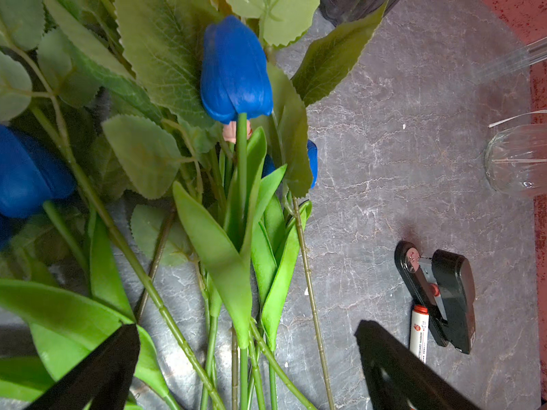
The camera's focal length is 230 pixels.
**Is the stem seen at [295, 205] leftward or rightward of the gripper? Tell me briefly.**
I'm going with right.

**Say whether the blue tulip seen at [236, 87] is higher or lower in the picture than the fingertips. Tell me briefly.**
In the picture, the blue tulip seen at [236, 87] appears higher than the fingertips.

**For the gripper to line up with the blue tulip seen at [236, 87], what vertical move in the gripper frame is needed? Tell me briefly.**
Target offset 8.5 cm up.

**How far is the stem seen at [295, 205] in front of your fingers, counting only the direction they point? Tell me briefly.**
Looks like 10.4 cm.

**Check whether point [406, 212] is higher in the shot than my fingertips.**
Yes.

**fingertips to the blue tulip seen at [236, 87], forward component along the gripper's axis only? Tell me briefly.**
The blue tulip seen at [236, 87] is 4.6 cm ahead.

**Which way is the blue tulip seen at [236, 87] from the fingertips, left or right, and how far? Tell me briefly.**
Estimate: 0.5 cm to the left.

